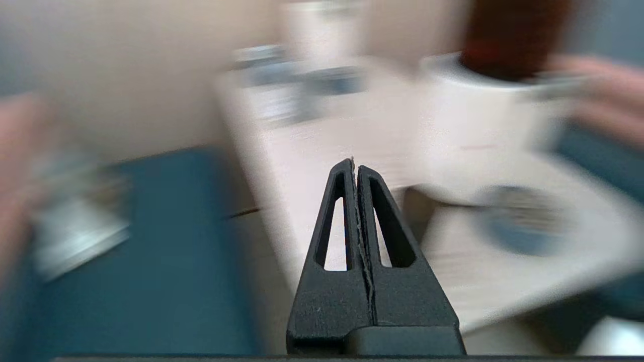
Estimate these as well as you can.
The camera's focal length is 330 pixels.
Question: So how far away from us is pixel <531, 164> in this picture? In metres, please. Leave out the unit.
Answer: 0.779

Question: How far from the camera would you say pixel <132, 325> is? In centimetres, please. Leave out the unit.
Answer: 79.5

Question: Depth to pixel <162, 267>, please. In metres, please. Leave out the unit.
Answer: 0.940

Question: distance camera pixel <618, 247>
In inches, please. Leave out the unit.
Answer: 22.1

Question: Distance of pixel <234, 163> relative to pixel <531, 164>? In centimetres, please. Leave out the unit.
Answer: 127.6

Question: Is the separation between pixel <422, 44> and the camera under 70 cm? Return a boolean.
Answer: false

